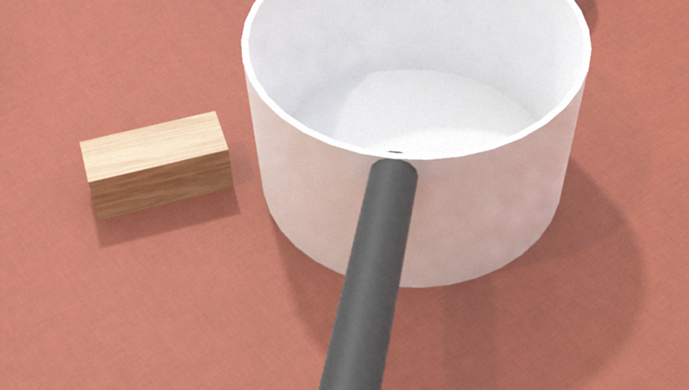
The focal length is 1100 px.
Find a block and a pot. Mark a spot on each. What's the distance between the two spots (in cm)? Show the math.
Block: at (157, 165), depth ≈ 57.7 cm
Pot: at (416, 106), depth ≈ 63.9 cm
Offset in the image plane ≈ 14.4 cm
Depth offset = 63.9 − 57.7 = 6.2 cm
Total distance = √(offset in the image plane² + depth offset²) = √(14.4² + 6.2²) = 15.7 cm
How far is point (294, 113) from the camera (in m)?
0.638
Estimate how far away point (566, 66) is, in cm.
57.2
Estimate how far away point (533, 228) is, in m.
0.560
